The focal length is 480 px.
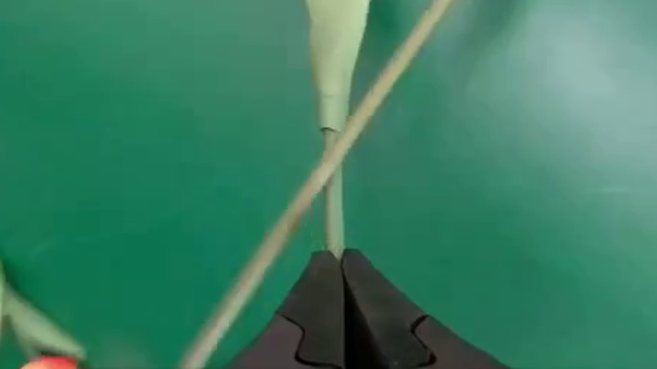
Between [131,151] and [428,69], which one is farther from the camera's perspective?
[131,151]

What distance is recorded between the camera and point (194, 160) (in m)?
0.22

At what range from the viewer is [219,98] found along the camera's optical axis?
21.3cm

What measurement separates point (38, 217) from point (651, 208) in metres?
0.28

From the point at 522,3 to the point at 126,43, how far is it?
179 mm

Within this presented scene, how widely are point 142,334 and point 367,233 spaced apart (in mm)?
128

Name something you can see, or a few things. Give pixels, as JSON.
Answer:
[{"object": "stem", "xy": [330, 199]}]

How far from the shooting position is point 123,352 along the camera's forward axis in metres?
0.23

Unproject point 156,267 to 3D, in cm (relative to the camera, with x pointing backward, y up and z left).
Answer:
(-22.6, -4.1, 8.5)

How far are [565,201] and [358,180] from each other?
7.3cm

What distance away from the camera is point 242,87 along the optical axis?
0.685ft

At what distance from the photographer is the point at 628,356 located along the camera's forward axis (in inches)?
6.36

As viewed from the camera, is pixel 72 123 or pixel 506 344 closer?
pixel 506 344

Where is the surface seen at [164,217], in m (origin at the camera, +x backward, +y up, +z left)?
(-0.224, -0.016, 0.080)

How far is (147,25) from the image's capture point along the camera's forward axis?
8.91 inches

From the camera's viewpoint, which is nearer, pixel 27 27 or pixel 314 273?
pixel 314 273

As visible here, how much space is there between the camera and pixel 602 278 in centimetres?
16.4

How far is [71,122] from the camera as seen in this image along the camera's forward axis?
0.24 metres
